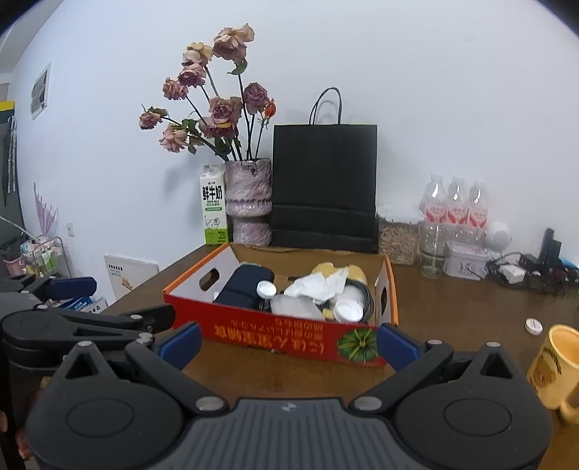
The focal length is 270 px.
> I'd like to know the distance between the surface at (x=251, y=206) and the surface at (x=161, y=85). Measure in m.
Roughly 0.617m.
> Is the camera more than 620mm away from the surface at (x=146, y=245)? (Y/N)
Y
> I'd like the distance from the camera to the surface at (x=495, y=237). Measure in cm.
Its depth is about 54.1cm.
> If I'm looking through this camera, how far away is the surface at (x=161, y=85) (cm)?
About 73.5cm from the camera.
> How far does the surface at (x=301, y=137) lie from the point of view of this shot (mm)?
It's roughly 584mm from the lens.
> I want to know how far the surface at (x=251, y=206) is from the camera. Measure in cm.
Roughly 67.2cm.
